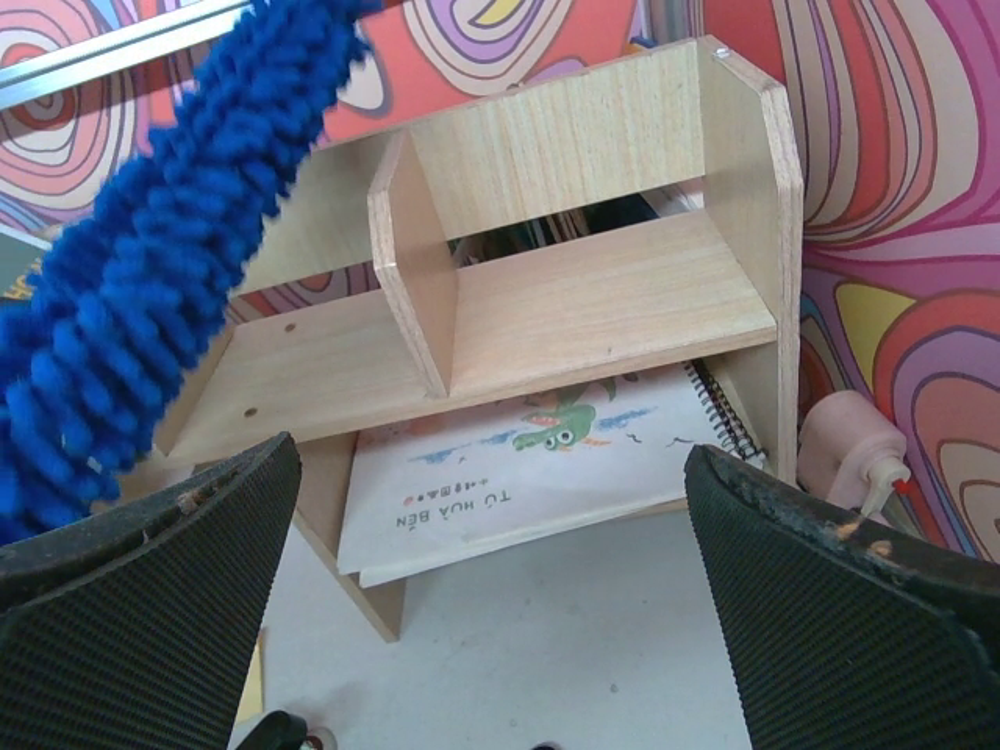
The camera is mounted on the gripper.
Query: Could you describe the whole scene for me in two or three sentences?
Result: A small light-wood shelf unit stands on a pale surface in front of a wall with colourful swirling patterns, and a spiral-bound pad with a cartoon drawing on its cover is tucked into its lower space. A fuzzy bright blue object crosses the upper left, and a pink bottle lies at the right. Two dark ribbed gripper fingers reach in from the lower left and lower right.
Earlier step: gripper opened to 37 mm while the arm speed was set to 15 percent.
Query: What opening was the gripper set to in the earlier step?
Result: 37 mm
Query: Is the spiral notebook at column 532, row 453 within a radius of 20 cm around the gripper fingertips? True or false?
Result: False
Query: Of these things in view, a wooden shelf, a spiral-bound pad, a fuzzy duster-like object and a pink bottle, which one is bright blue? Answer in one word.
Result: Duster
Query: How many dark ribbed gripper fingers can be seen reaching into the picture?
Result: There are two gripper fingers.
